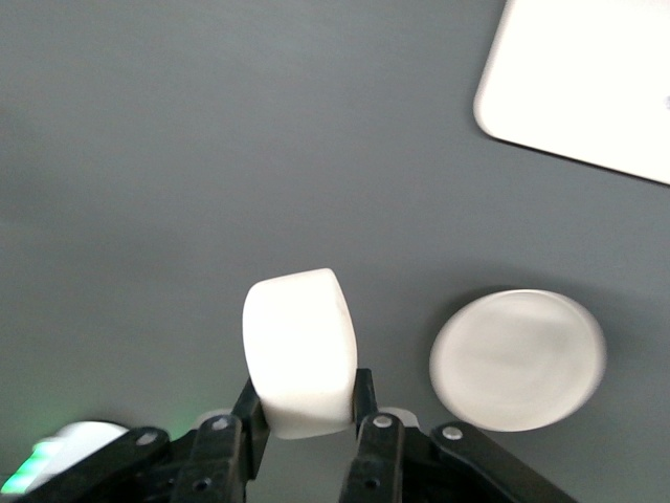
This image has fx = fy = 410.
Query: What is the depth value of point (465,436)? Report lengths in millimetres.
Result: About 107mm.
Query: Check: point (500,94) nearer than 200mm to camera?
Result: No.
Query: Which one is deeper in the image, point (589,264) or point (51,371)?
Result: Point (51,371).
Query: Out of point (221,281) and point (354,26), which one is the farther away?
Result: Point (221,281).
Query: Judge whether point (141,196) lies more than 1000mm away from the camera.
Result: No.
Query: Distance between point (589,264) and point (500,94) please
Report lengths in millimetres.
Result: About 225mm.
Query: If you stretched a string from point (465,436) straight to point (51,371), how long would it be? Report lengths in millimetres.
Result: About 675mm.
